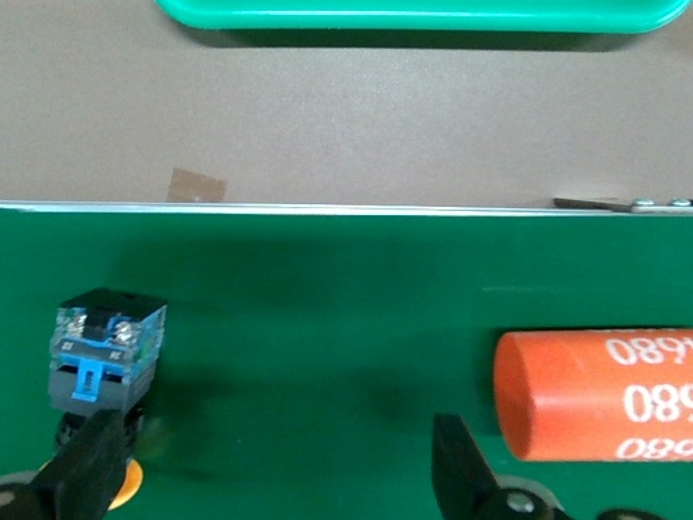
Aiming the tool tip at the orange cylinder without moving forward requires 4 in right and 0 in up.
